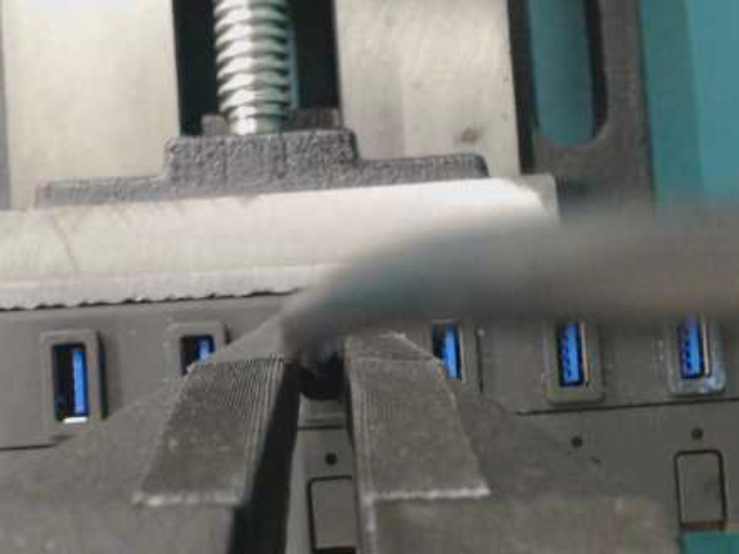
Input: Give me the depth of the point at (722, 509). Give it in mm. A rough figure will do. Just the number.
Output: 186
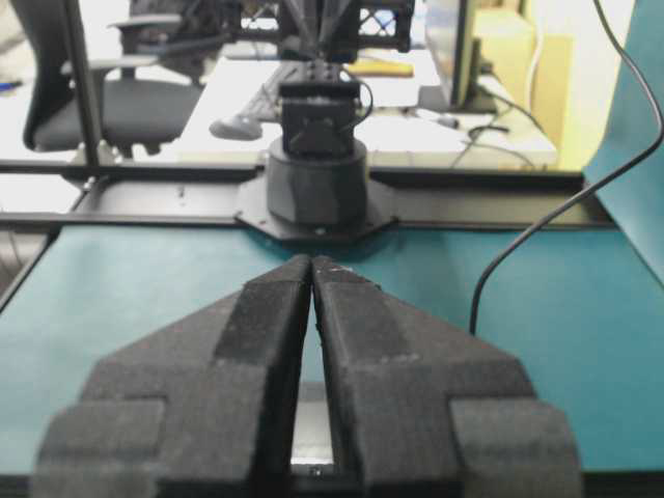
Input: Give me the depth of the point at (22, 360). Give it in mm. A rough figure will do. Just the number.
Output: 573
